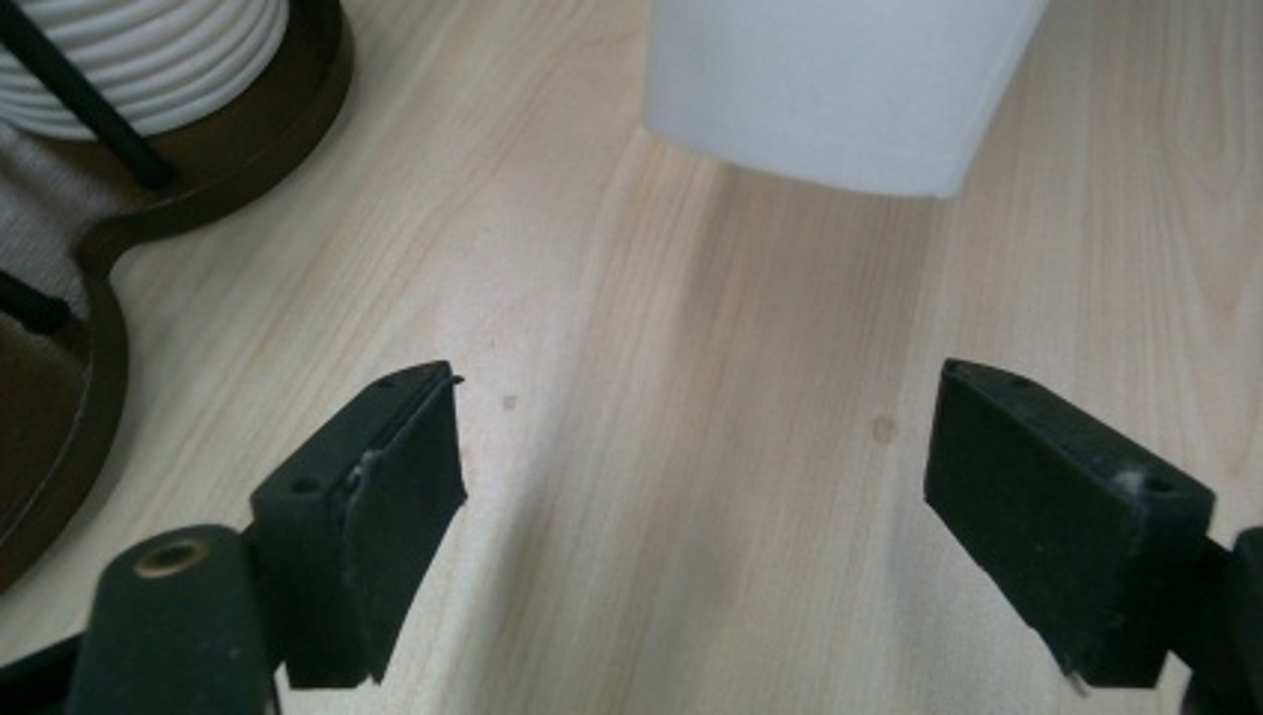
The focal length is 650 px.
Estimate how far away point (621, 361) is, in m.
0.148
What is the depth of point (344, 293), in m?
0.150
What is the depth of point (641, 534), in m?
0.133
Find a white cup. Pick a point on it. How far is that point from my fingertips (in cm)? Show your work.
Where the fingertips would meet: pixel (690, 395), depth ≈ 11.2 cm
White cup: pixel (838, 93), depth ≈ 8.4 cm
Ahead = object depth - fingertip depth = 8.4 - 11.2 = -2.8 cm
Right of the fingertips ≈ 1.7 cm
Down from the fingertips ≈ -4.1 cm
Distance = √(ahead² + right² + down²) = √((-2.8)² + 1.7² + (-4.1)²) = 5.2 cm
